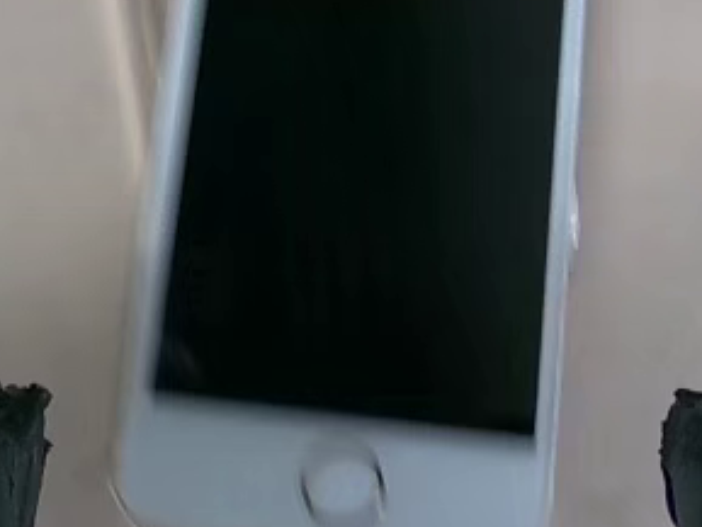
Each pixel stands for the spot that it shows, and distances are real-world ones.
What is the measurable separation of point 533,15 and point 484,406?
0.059 m

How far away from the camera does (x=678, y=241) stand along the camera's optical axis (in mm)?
155

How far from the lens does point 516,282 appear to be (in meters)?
0.142

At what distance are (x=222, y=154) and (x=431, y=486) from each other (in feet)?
0.178

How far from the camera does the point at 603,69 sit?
15.4 cm

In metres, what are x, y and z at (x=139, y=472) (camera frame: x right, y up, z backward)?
(-0.027, -0.027, -0.120)

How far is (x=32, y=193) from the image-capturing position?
12.6 centimetres

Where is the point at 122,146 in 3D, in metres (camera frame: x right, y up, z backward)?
(-0.031, 0.016, -0.130)

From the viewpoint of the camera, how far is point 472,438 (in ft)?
0.446

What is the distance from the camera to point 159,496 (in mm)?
121

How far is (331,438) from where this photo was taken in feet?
0.425

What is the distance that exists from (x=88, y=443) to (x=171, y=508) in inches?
0.54

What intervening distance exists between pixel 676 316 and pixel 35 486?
0.332 ft

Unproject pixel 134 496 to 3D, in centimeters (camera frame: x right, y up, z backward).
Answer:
(-2.8, -3.0, -11.9)

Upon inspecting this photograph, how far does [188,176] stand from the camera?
0.131 meters

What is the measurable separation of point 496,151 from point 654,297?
3.4 cm

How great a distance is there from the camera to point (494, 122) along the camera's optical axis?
0.475 feet
